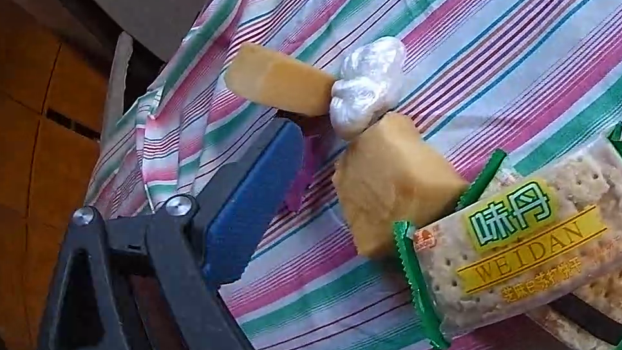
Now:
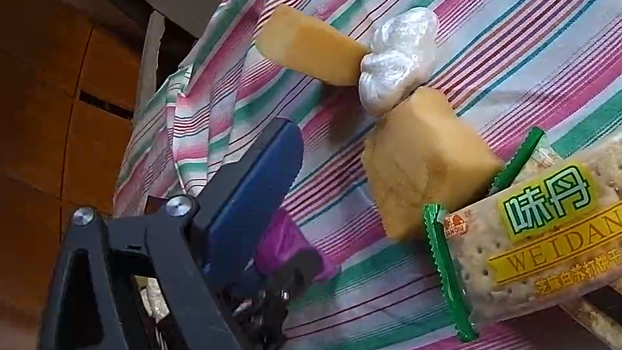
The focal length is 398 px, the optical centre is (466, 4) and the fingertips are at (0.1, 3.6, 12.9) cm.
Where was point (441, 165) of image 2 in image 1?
[408, 185]
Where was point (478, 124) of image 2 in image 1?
[444, 147]
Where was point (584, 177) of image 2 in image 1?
[544, 192]
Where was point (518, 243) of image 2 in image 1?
[484, 255]
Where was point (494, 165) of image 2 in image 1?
[459, 185]
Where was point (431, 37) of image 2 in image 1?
[398, 65]
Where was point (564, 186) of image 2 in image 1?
[526, 200]
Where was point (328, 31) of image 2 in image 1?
[297, 64]
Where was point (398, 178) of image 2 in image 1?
[368, 198]
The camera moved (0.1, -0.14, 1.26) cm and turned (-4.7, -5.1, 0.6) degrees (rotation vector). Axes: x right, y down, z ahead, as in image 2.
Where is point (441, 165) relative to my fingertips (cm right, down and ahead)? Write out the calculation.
In image 1: (408, 185)
Lens distortion: too large to triangulate
Depth ~ 16.4 cm
Right of the camera ~ -1.1 cm
Down from the camera ~ 7.0 cm
From the fingertips = (right, down, depth) - fingertips = (-1.1, 7.0, 16.4) - (0.1, 3.6, 12.9) = (-1.2, 3.4, 3.5) cm
Between the fingers? no
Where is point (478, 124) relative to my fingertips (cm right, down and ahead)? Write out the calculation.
In image 1: (444, 147)
Lens distortion: too large to triangulate
Depth ~ 20.3 cm
Right of the camera ~ 0.6 cm
Down from the camera ~ 6.3 cm
From the fingertips = (right, down, depth) - fingertips = (0.6, 6.3, 20.3) - (0.1, 3.6, 12.9) = (0.5, 2.7, 7.4) cm
Between the fingers? no
